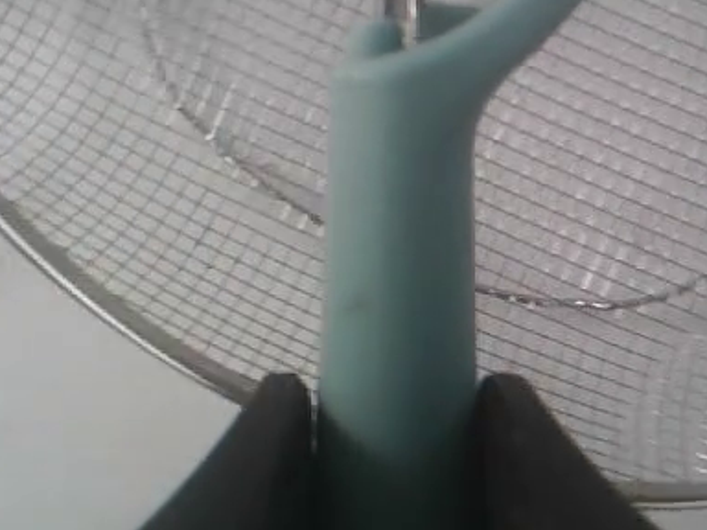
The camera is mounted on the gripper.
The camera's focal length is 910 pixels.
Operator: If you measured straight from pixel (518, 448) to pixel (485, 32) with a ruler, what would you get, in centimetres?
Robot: About 4.8 cm
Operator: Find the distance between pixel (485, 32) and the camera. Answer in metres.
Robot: About 0.105 m
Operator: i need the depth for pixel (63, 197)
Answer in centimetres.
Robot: About 29.3 cm
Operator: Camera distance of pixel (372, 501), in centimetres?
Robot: About 10.4 cm
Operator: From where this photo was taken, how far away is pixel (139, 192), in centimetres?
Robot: About 29.3 cm
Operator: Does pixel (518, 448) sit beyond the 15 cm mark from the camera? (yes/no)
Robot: No
